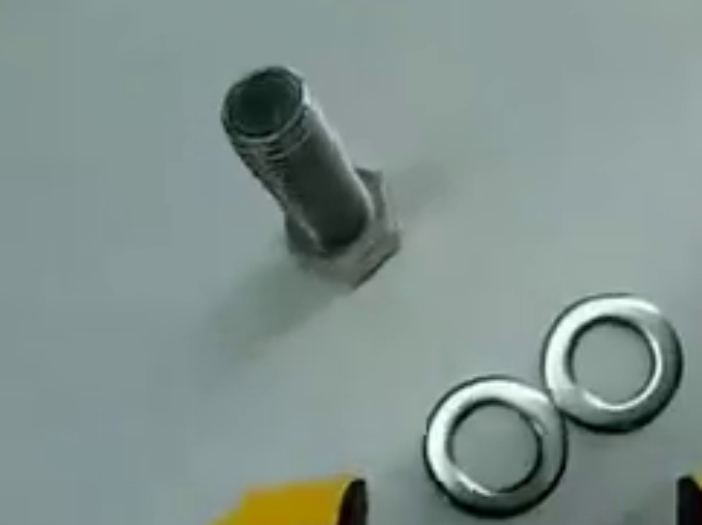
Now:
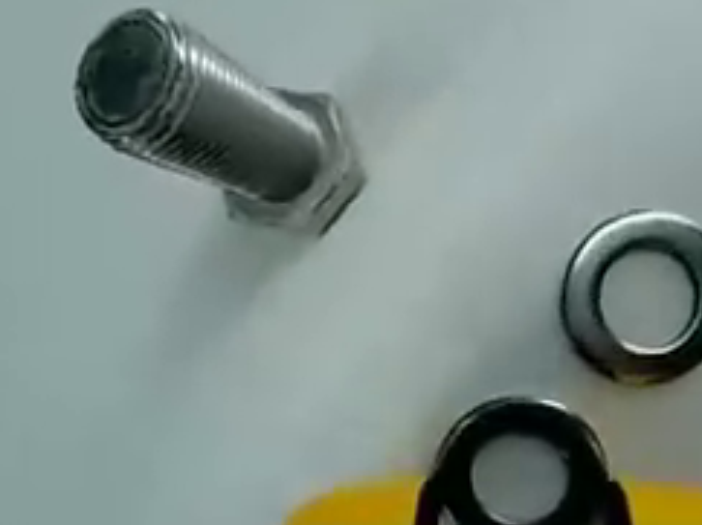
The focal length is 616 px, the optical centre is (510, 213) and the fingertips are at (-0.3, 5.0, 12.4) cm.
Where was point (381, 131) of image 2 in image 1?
[411, 212]
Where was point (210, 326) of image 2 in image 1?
[246, 351]
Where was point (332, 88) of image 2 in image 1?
[381, 167]
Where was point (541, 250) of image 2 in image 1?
[534, 317]
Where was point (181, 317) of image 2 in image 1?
[218, 340]
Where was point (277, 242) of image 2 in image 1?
[317, 286]
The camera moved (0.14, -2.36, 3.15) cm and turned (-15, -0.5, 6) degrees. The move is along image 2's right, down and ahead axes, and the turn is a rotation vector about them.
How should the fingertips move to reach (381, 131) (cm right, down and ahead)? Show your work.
Match in image 1: (411, 212)
Lens distortion: small
Without the rotation = (411, 212) rotated by (15, 0.5, -6) degrees = (405, 58)
Parallax in y = 58 - 131 = -73 px
Pixels from centre = 58 - 213 = -155 px
Depth = (focal length * move down - pixels from centre * move ahead) / parallax = (616 * (-2.36) - (-155) * 3.15) / (-73) = (-1453.76 - (-488.25)) / (-73) = -965.51 / (-73) = 13.2 cm
Right of the camera = (x - centre x) * depth / focal length = (381 - 510) * 13.2 / 616 = -2.8 cm
Down from the camera = (y - centre y) * depth / focal length = (131 - 213) * 13.2 / 616 = -1.8 cm
Offset = (right, down, depth) - fingertips = (-2.8, -1.8, 13.2) - (-0.3, 5.0, 12.4) = (-2.5, -6.8, 0.8) cm
Is that point where the fingertips would close? no
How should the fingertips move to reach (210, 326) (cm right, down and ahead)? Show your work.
Match in image 1: (246, 351)
Lens distortion: large, but it mostly cancels out here
Without the rotation = (246, 351) rotated by (15, 0.5, -6) degrees = (267, 213)
Parallax in y = 213 - 326 = -113 px
Pixels from centre = 213 - 213 = 0 px
Depth = (focal length * move down - pixels from centre * move ahead) / parallax = (616 * (-2.36) - 0 * 3.15) / (-113) = (-1453.76 - 0) / (-113) = -1453.76 / (-113) = 12.9 cm
Right of the camera: about -7.0 cm
Down from the camera: about 2.6 cm
Offset = (right, down, depth) - fingertips = (-7.0, 2.6, 12.9) - (-0.3, 5.0, 12.4) = (-6.7, -2.4, 0.5) cm
Is that point where the fingertips would close? no
